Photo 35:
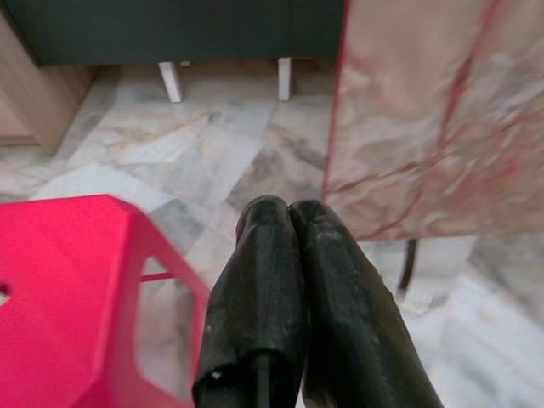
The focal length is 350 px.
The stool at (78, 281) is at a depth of 38.5 cm.
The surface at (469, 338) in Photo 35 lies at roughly 76.1 cm from the camera.
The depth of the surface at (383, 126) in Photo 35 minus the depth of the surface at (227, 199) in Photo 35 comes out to -57.9 cm.
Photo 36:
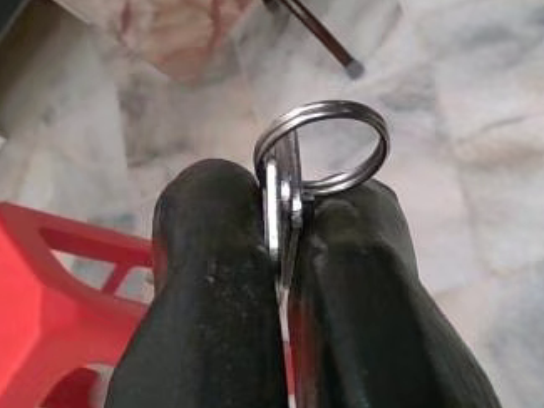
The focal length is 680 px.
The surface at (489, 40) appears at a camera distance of 105.2 cm.
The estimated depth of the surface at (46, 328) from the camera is 72.3 cm.
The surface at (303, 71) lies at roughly 124.9 cm from the camera.
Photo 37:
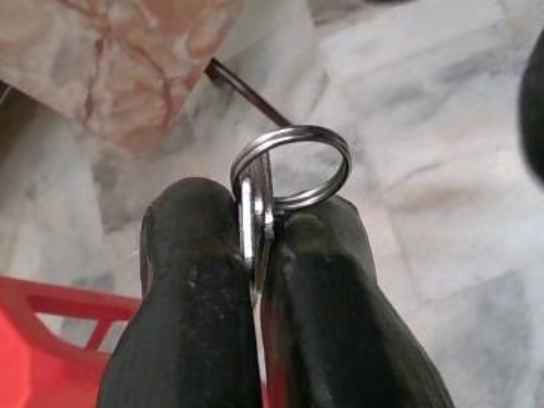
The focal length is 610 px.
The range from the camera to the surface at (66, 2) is 84.9 cm.
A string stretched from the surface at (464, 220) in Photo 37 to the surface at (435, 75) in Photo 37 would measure 27.5 cm.
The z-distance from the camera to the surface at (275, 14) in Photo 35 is 92.8 cm.
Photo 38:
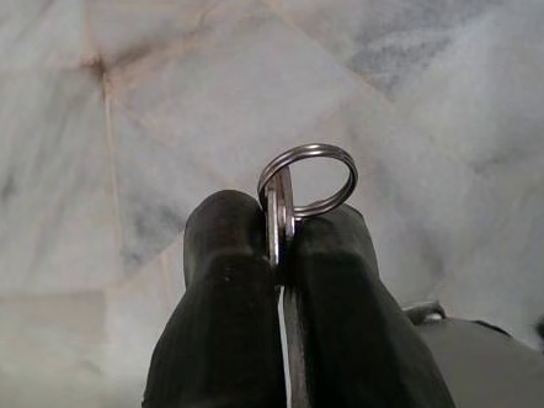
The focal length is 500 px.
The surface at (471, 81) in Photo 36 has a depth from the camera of 104.7 cm.
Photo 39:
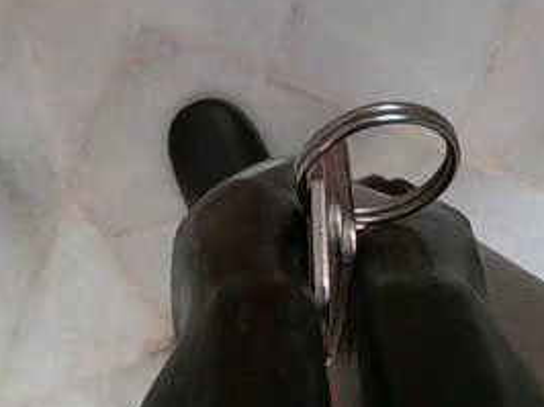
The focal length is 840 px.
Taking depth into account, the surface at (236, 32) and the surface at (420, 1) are 13.9 cm apart.
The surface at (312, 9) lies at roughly 62.2 cm from the camera.
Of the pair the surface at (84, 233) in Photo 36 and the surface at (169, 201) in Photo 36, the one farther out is the surface at (84, 233) in Photo 36.
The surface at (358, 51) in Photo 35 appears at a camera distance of 36.0 cm.
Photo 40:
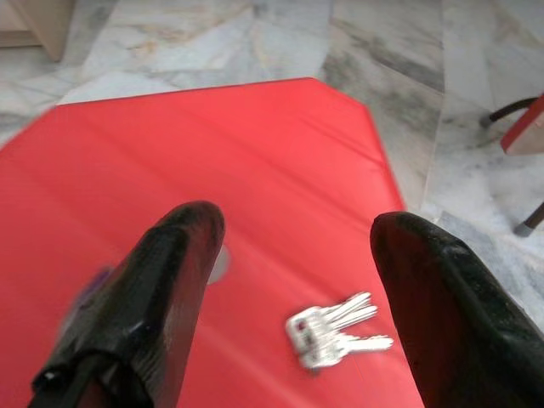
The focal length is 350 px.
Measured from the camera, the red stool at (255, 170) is 23.7 cm away.
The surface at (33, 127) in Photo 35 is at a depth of 104.4 cm.
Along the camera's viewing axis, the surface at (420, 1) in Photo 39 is 62.1 cm out.
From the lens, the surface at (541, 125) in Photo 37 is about 9.1 cm away.
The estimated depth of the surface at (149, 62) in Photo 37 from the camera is 97.5 cm.
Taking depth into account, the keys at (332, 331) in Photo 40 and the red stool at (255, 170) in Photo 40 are 11.4 cm apart.
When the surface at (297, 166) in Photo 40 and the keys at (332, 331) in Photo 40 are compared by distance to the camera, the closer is the keys at (332, 331) in Photo 40.
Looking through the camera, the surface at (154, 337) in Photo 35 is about 79.4 cm away.
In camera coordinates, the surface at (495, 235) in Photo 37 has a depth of 93.4 cm.
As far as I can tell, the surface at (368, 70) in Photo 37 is 116.7 cm from the camera.
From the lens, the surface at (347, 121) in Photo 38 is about 69.5 cm away.
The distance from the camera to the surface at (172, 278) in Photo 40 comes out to 6.2 cm.
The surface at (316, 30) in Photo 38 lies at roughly 70.5 cm from the camera.
